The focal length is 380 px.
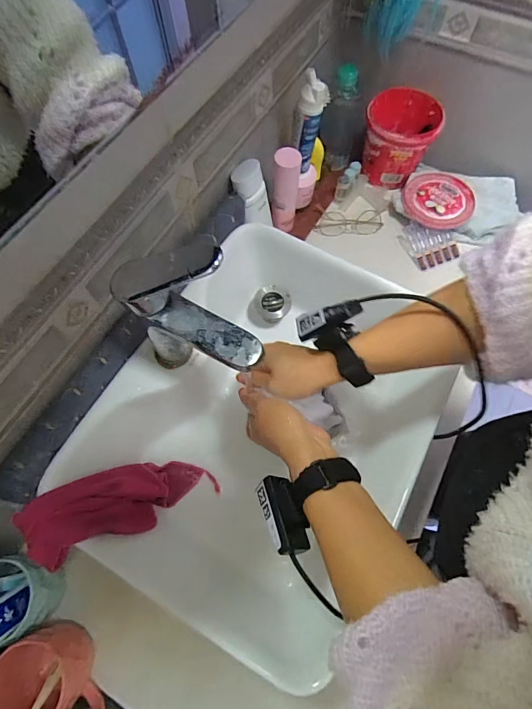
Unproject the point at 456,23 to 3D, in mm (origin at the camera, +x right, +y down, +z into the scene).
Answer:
(299, -519, 590)

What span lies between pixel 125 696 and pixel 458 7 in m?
1.053

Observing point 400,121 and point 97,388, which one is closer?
point 97,388

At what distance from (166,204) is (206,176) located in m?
0.079

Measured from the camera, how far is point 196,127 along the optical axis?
1.399ft

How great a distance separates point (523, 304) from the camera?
0.280 m

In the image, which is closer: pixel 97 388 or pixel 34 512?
pixel 34 512

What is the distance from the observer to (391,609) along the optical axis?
240mm

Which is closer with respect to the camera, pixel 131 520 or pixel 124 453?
pixel 131 520

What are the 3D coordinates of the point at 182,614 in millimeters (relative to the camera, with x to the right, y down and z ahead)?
(-86, 265, 384)

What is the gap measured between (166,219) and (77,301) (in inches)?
5.95

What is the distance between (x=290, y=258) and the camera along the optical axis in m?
0.569

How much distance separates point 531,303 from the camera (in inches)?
10.95

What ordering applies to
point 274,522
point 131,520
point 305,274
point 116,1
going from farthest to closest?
point 116,1
point 305,274
point 131,520
point 274,522

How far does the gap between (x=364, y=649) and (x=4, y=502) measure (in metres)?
0.360

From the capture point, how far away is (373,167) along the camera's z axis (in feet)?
2.403

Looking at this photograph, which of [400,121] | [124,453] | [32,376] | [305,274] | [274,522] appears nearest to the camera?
[274,522]

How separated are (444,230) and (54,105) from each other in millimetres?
628

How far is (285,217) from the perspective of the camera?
0.679 meters

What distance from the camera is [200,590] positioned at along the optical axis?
16.40 inches

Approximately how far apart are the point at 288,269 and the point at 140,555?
42.6 centimetres

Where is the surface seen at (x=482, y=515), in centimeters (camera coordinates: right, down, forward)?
(16.0, 11.9, 27.8)

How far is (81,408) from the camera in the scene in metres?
0.440
